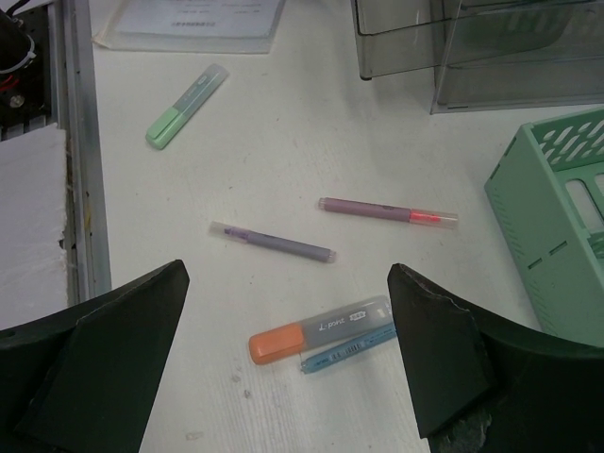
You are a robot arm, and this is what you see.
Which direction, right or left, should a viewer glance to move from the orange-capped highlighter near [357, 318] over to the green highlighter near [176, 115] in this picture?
left
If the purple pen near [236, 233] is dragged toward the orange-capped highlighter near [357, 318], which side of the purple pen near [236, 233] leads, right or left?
right
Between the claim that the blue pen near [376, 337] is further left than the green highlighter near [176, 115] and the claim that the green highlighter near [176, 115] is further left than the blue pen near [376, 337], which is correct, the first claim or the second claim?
the second claim
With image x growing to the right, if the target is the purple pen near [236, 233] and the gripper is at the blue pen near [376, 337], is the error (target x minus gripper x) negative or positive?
negative
